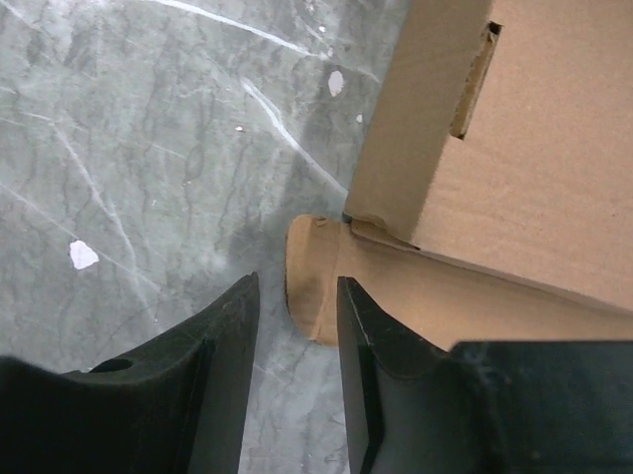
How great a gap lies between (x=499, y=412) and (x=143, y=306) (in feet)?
0.488

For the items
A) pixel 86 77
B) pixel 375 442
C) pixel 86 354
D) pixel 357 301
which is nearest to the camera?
pixel 375 442

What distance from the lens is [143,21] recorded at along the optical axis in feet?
0.443

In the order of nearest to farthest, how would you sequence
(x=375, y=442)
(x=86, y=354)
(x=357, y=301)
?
(x=375, y=442)
(x=357, y=301)
(x=86, y=354)

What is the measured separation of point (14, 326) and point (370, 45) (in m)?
0.159

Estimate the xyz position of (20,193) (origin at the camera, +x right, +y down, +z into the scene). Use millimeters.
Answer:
(-95, -14, 139)

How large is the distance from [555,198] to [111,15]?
14.5 centimetres

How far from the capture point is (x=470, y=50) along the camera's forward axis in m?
0.111

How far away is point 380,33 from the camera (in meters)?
0.154

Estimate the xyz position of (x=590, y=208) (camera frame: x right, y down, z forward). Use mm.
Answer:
(82, -8, 130)

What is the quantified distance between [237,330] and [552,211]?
0.313ft

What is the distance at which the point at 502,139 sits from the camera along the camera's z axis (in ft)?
0.381

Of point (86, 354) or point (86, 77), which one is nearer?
point (86, 77)

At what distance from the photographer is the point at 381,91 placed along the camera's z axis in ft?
0.517

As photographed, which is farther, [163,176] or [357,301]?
[163,176]

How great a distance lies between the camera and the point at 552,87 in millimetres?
117

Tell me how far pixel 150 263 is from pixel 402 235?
0.090 metres

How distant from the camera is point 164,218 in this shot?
0.499 feet

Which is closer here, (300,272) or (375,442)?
(375,442)

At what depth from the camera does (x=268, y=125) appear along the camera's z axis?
153 millimetres

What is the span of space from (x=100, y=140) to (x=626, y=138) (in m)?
0.163

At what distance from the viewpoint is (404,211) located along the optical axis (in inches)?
4.78

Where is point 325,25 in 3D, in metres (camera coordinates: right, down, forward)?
(0.003, -0.073, 0.149)
